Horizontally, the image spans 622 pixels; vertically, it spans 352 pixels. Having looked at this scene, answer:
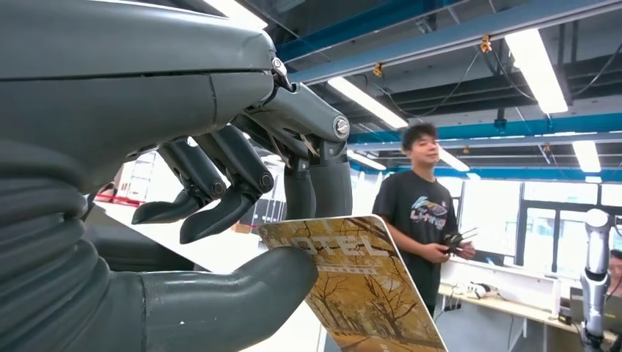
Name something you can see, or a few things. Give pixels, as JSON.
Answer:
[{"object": "room key", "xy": [363, 290]}]

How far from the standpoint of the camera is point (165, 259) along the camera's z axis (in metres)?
0.644
